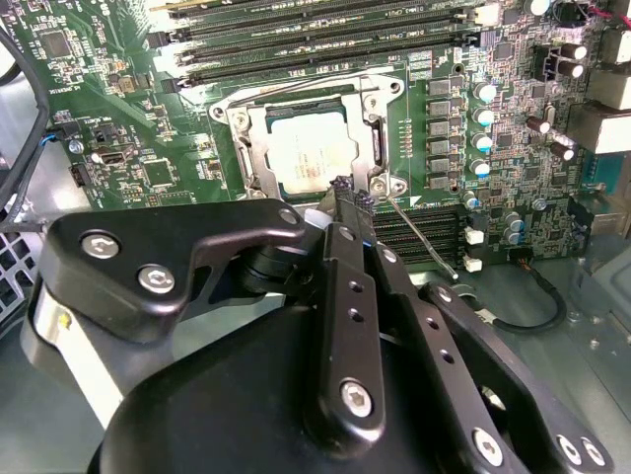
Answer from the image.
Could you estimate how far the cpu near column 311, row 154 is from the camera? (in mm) Around 211mm.
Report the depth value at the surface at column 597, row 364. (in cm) Around 18.0cm.
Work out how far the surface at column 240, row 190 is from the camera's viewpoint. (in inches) Around 9.2in.
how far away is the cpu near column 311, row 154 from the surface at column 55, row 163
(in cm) Around 16.5cm.
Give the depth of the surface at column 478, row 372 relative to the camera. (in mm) Around 99mm.
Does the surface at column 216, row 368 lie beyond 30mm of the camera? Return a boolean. True
